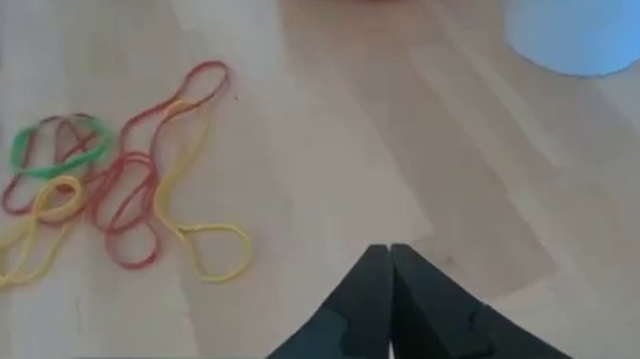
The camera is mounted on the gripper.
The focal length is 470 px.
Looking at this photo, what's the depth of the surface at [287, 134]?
30.9cm
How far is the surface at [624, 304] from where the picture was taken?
22.3cm
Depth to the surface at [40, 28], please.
40.5cm
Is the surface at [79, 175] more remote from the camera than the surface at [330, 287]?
Yes
